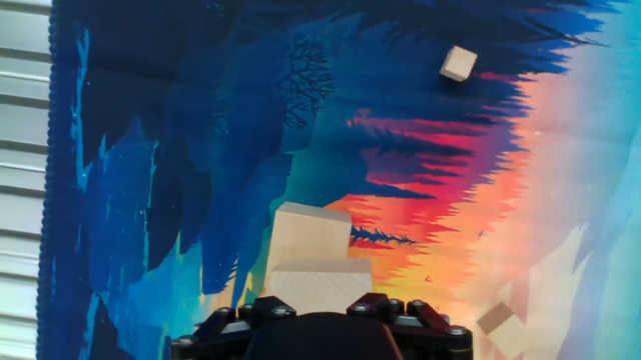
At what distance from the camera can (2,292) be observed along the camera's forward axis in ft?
1.37

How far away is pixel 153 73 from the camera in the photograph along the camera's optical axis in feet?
1.30

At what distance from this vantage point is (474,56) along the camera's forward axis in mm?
369

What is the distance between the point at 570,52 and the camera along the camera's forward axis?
1.266 ft

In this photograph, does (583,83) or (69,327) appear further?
(69,327)

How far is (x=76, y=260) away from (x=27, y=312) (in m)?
0.07

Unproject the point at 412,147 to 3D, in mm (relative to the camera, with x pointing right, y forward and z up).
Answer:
(77, 396, 34)

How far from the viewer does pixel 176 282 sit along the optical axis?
412 millimetres

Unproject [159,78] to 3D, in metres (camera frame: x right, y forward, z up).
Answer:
(-0.144, 0.396, 0.094)

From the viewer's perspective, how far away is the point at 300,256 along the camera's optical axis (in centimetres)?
34.6

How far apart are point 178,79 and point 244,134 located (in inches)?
2.92

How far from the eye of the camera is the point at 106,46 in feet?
1.29

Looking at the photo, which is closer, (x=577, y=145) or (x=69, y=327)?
(x=577, y=145)

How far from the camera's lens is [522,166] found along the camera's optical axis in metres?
0.40

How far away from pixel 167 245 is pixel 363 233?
0.18 meters

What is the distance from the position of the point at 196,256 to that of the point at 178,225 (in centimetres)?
3.2

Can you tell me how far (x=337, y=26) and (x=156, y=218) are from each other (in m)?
0.23

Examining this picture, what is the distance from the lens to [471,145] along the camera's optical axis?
1.294 feet

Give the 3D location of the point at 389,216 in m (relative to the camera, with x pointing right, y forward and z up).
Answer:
(0.057, 0.402, -0.027)

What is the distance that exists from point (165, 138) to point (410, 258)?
242 millimetres
